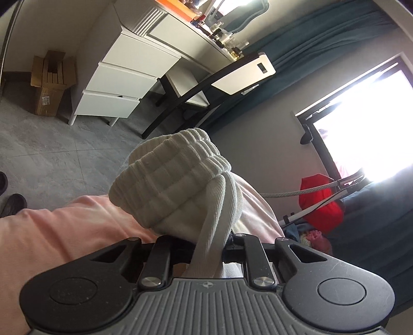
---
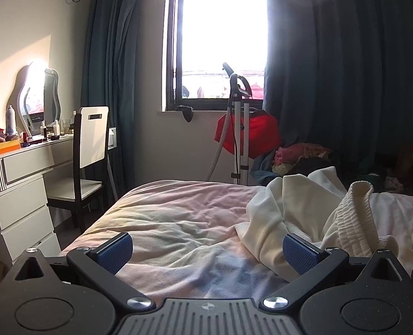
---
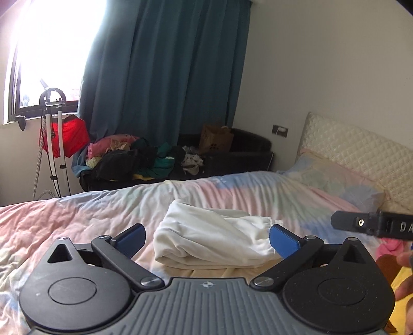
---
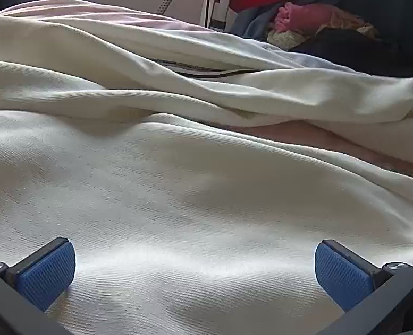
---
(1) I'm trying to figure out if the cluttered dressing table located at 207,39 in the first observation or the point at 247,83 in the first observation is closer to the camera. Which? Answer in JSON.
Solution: {"estimate": "cluttered dressing table located at 207,39 in the first observation"}
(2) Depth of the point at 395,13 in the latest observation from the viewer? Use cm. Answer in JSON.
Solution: {"estimate_cm": 148.1}
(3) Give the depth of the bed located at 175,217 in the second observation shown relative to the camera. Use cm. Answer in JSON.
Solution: {"estimate_cm": 52.6}
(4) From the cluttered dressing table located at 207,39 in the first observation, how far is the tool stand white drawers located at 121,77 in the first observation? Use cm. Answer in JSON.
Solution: {"estimate_cm": 44.9}
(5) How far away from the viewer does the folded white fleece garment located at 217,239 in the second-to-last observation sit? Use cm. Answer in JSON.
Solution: {"estimate_cm": 48.4}
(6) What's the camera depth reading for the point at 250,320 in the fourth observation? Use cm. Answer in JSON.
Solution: {"estimate_cm": 15.5}
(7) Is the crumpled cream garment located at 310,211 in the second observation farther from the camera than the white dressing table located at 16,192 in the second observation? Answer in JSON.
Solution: {"estimate": false}
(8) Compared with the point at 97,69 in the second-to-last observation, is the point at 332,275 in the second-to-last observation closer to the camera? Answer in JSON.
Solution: {"estimate": true}
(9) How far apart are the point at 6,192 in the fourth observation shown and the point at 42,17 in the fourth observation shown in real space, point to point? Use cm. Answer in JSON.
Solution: {"estimate_cm": 38.5}
